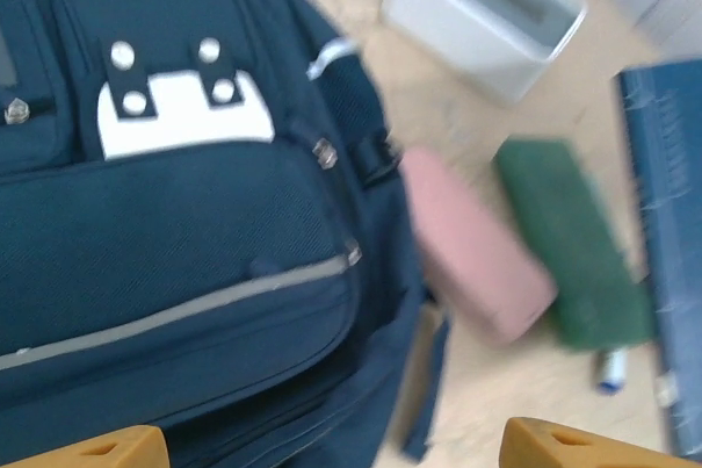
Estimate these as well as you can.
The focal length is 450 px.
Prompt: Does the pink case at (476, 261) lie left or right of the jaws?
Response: Right.

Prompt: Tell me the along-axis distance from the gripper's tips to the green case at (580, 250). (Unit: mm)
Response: 265 mm.

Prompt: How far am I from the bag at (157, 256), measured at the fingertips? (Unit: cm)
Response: 17.9 cm.

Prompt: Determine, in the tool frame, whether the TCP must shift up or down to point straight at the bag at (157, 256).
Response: Down.

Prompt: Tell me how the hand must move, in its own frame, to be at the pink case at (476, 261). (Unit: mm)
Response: Right: 109 mm, down: 66 mm, forward: 237 mm.

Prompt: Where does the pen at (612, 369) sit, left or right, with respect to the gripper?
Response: Right.

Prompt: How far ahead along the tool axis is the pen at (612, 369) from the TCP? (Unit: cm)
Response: 21.2 cm.

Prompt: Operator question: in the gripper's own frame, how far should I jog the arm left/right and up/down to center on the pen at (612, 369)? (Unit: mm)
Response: Right: 219 mm, down: 145 mm.

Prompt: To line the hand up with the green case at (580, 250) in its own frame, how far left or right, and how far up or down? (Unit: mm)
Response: Right: 201 mm, down: 68 mm.

